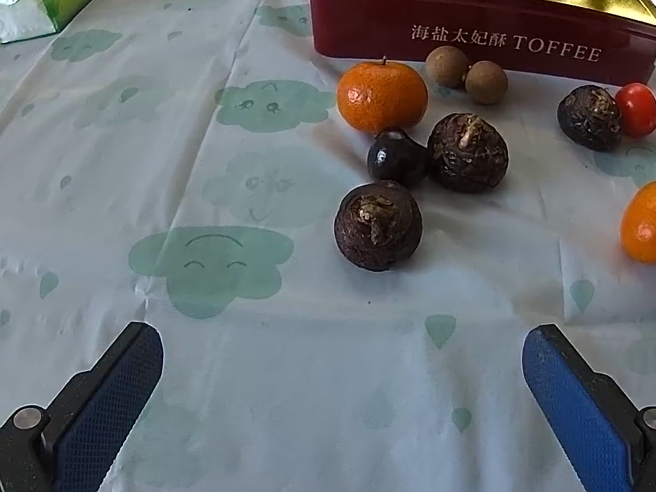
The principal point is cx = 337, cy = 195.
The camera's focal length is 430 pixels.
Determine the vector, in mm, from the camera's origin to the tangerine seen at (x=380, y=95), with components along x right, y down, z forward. (17, -46, 182)
